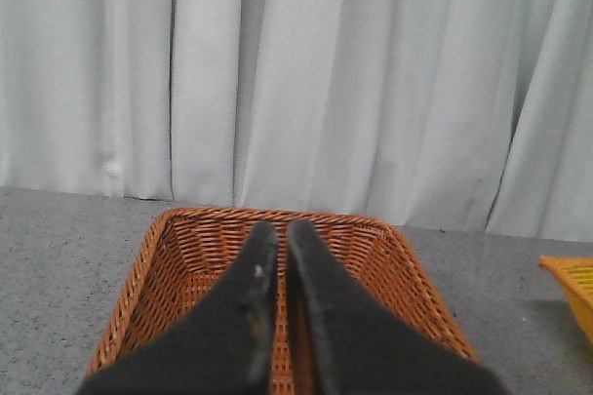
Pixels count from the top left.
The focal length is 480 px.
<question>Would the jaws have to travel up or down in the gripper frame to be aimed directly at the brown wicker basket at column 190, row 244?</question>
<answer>down</answer>
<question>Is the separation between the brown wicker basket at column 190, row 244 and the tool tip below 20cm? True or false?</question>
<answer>false</answer>
